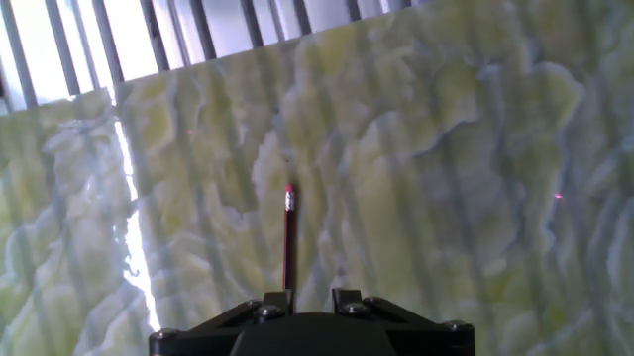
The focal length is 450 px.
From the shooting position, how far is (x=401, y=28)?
34.1 centimetres

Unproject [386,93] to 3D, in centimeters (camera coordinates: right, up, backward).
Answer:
(5.1, 6.2, -34.4)

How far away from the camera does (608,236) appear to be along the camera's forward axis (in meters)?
0.331

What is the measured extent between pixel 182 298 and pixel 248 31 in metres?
0.222

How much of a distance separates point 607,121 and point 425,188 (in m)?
0.139

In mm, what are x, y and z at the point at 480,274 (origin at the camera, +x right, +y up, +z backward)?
(123, -77, -342)

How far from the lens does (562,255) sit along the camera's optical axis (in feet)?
1.100

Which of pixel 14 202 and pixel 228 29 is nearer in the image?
pixel 228 29

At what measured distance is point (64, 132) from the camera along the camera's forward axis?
372 millimetres

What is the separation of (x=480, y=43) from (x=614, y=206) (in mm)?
155

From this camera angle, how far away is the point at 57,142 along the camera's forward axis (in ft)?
1.223

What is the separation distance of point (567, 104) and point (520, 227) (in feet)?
0.319

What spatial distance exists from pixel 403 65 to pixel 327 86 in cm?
6.0

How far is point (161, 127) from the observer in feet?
1.191

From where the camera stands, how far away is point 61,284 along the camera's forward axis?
377 millimetres

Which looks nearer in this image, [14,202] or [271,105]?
[271,105]

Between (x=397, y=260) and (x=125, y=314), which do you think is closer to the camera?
(x=397, y=260)

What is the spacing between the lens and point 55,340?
38.0 cm

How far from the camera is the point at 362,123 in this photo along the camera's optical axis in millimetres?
346

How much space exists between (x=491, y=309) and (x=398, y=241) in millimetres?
86

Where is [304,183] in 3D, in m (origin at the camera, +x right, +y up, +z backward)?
(-0.012, -0.008, -0.353)
